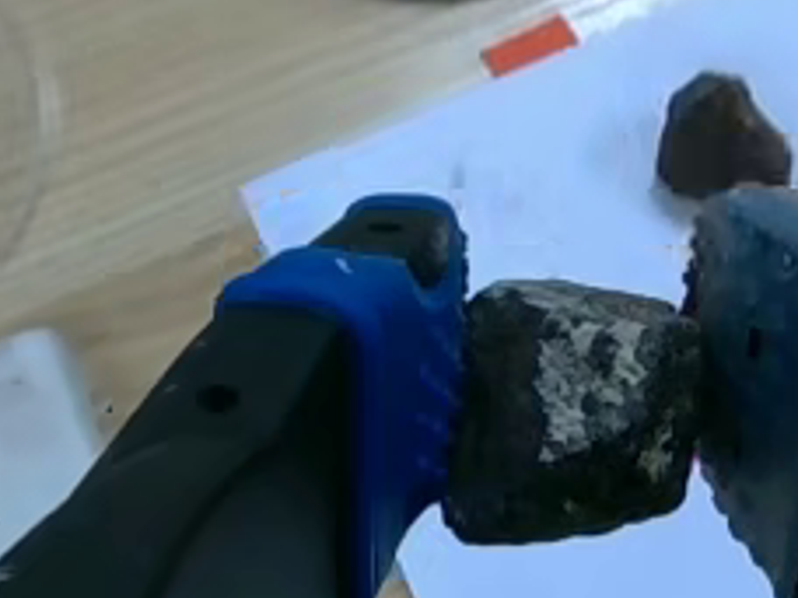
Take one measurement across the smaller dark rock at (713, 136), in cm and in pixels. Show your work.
Actual size ≈ 2.3 cm
Endpoints: (659, 136), (782, 136)
Apparent size = 782 − 659 = 123 px
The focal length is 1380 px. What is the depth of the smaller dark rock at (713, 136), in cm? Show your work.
Depth = focal length × actual size ÷ apparent size = 1380 × 2.3 ÷ 123 = 25.8 cm
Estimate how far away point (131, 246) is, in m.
0.276
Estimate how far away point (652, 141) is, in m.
0.279
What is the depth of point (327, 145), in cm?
28.1
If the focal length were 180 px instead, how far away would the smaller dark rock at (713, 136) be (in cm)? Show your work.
Depth = focal length × actual size ÷ apparent size = 180 × 2.3 ÷ 123 = 3.4 cm
